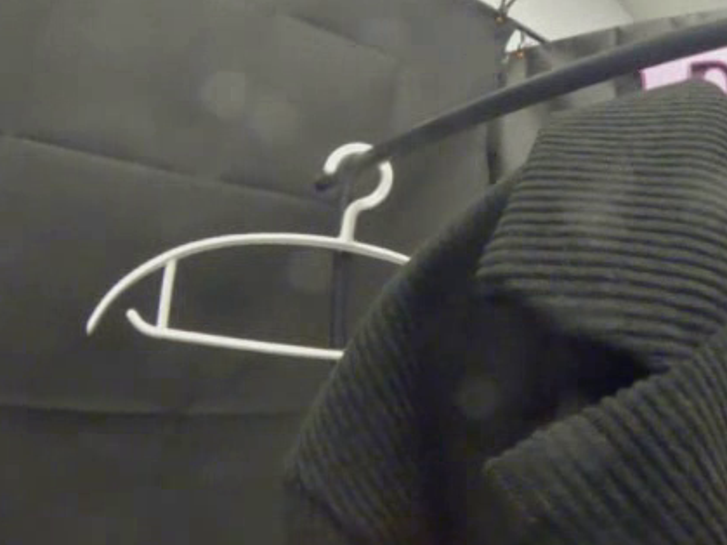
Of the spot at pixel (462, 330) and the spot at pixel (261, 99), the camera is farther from the spot at pixel (261, 99).
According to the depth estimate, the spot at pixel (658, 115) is twelve centimetres from the camera.
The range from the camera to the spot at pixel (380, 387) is fourteen centimetres.
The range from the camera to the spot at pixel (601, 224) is ten centimetres.
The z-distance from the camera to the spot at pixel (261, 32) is ninety-eight centimetres.
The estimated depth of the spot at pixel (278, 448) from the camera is eighty-seven centimetres.
